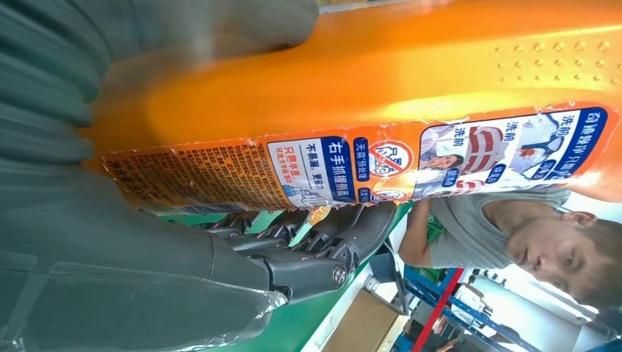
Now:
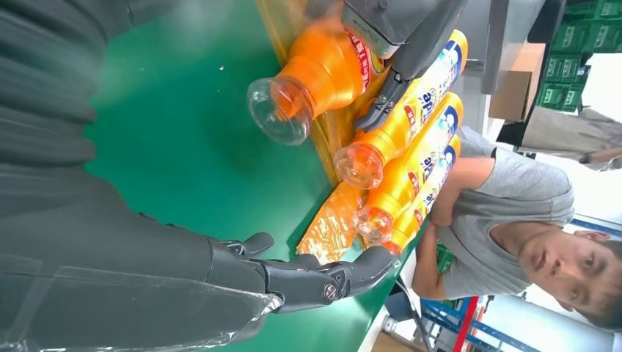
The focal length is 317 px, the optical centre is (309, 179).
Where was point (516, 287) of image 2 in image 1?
[499, 263]
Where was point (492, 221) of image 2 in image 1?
[487, 196]
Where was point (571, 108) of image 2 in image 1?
hidden
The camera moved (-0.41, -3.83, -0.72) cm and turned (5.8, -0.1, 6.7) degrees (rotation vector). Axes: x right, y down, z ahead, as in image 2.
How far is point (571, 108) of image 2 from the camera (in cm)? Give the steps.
Same point in image 1: hidden, so can't triangulate
Depth by eye ~ 290.1 cm
